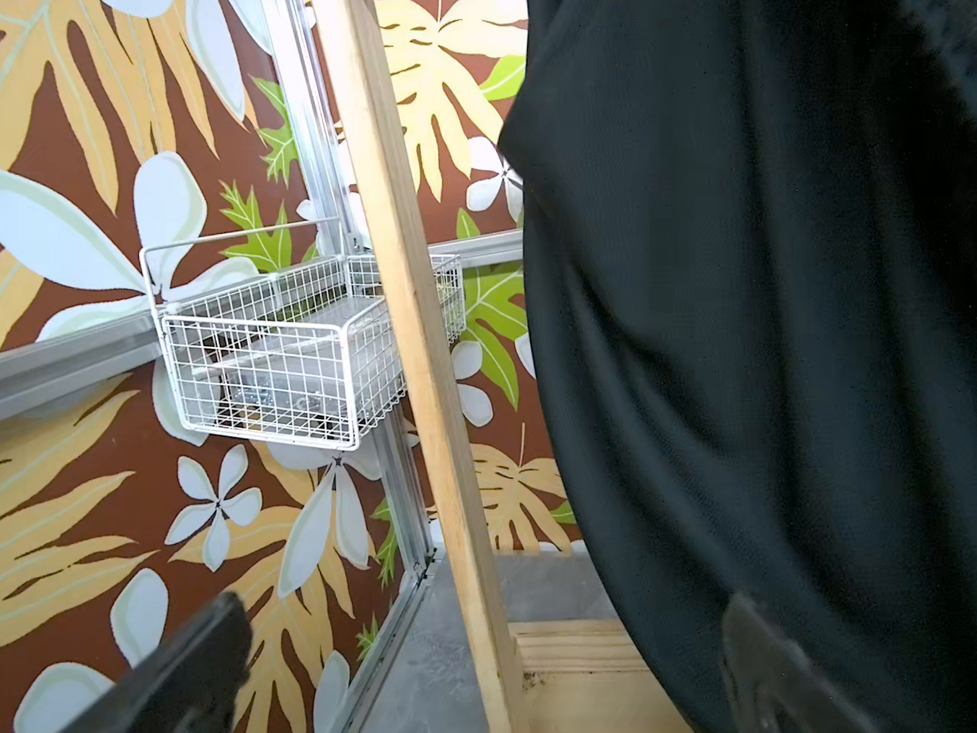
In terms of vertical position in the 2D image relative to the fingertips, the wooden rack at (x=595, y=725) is further down.
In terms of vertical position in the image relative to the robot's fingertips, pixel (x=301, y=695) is further down.
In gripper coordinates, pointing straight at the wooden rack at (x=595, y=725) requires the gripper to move down.
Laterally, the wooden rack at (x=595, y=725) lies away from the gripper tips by 0.10 meters to the right.
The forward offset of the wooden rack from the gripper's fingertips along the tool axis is 0.18 meters.
